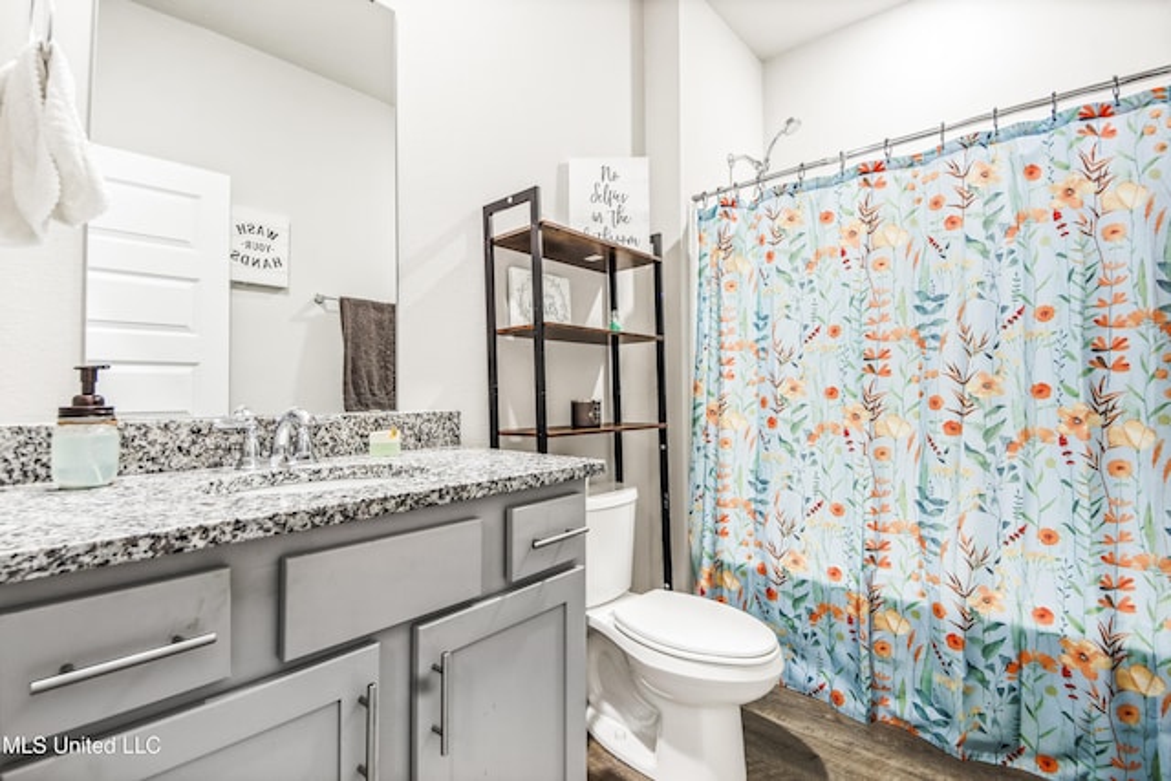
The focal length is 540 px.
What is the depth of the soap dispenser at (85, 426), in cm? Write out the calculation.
Edges: (85, 364), (85, 488)
True size ~ 19.8 cm
Apparent size = 488 - 364 = 124 px
Distance = focal length * true size / apparent size = 540 * 19.8 / 124 = 86.2 cm
